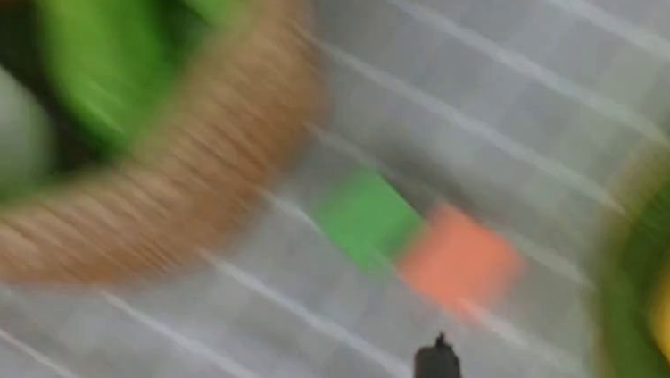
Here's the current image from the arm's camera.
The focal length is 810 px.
How far back from the lens is point (290, 370)? Answer: Around 35.5 centimeters.
How far from the camera would you say point (343, 221) is? Answer: Around 33.5 centimeters.
depth of point (20, 75) Answer: Around 37.2 centimeters.
